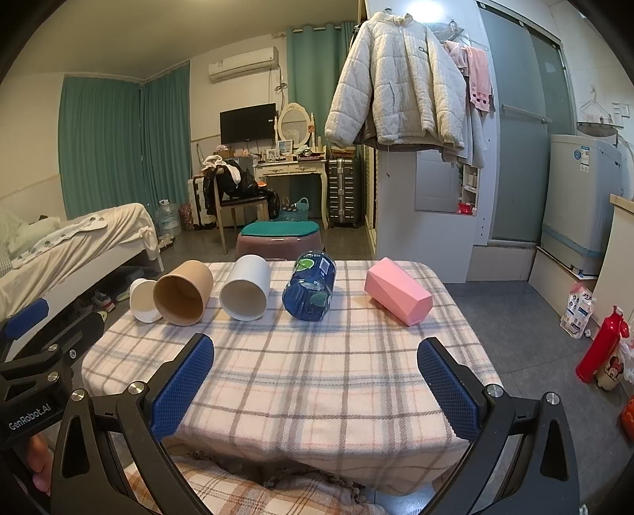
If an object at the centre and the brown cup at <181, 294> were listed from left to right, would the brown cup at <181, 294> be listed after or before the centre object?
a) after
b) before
b
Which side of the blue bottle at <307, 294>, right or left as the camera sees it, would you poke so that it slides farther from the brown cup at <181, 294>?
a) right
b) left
b
